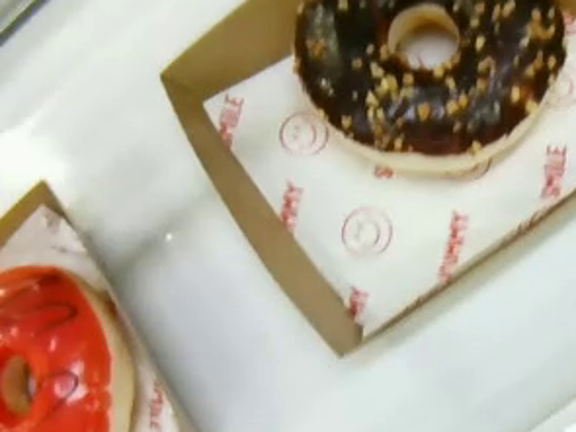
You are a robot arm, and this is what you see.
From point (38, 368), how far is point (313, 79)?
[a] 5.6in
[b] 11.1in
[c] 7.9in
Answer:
[a] 5.6in
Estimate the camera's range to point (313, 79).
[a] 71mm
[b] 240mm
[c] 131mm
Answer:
[b] 240mm
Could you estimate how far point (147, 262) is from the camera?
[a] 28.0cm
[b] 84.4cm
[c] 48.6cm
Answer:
[a] 28.0cm
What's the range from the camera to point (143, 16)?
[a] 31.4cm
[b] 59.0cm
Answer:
[a] 31.4cm
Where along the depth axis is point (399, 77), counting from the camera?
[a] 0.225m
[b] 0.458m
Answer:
[a] 0.225m
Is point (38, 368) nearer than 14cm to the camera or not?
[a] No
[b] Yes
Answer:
[a] No
